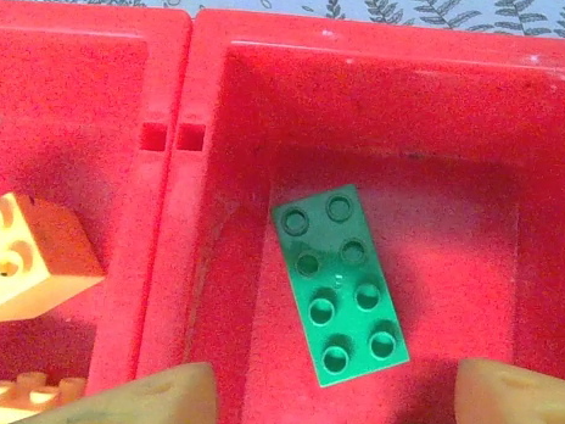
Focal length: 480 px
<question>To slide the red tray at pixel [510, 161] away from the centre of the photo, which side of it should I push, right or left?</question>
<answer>left</answer>
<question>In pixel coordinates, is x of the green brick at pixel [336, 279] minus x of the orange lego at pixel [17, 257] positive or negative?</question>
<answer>positive</answer>
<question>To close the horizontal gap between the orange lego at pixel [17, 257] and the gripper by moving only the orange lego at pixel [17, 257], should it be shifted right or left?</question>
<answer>right</answer>
